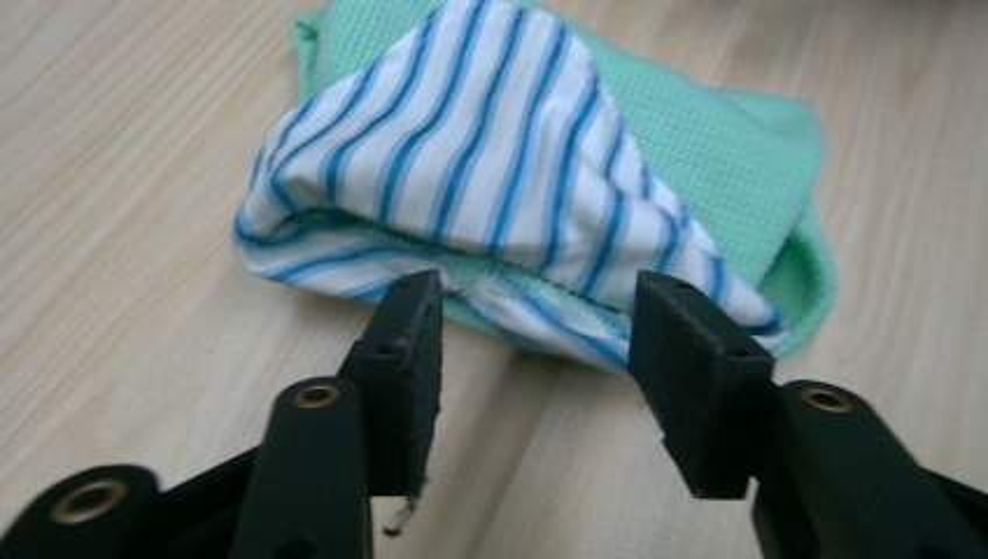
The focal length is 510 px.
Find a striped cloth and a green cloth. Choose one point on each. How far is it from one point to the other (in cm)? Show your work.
Striped cloth: at (455, 166), depth: about 11.9 cm
Green cloth: at (728, 143), depth: about 14.2 cm
Offset across the image: about 7.6 cm
Depth offset = 14.2 - 11.9 = 2.3 cm
Distance = sqrt(offset across the image^2 + depth offset^2) = sqrt(7.6^2 + 2.3^2) = 7.9 cm
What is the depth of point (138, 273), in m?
0.15
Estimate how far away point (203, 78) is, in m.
0.18
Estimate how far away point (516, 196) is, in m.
0.12
